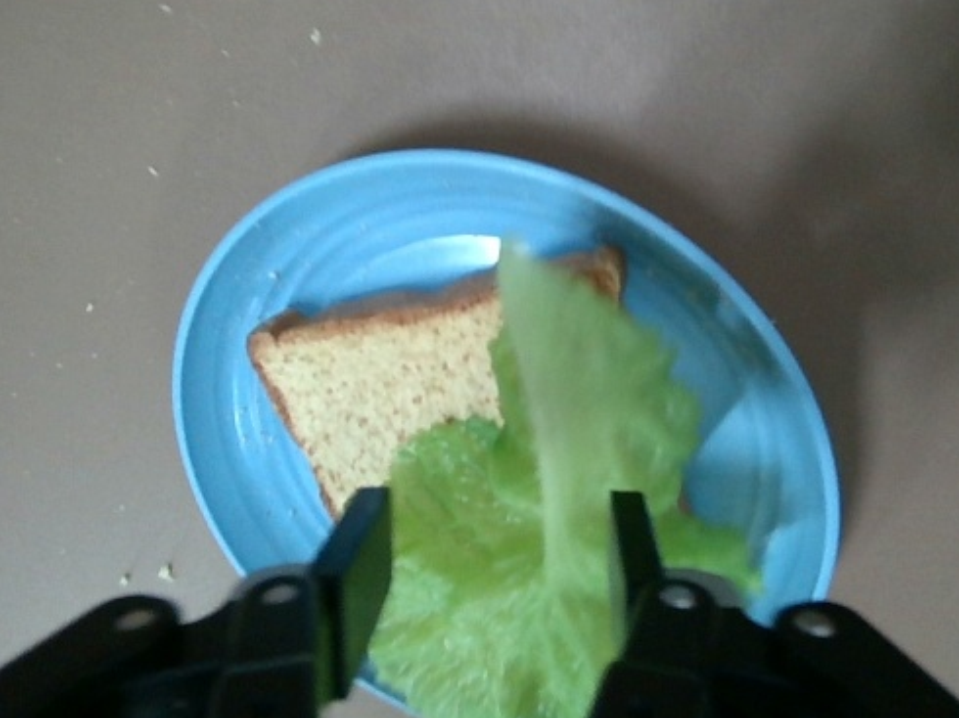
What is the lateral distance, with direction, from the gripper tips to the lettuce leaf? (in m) 0.003 left
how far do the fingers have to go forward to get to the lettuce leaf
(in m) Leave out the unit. 0.009
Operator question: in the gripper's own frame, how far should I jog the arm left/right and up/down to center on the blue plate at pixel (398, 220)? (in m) 0.031 left / 0.064 up
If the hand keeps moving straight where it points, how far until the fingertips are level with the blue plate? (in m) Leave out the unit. 0.052
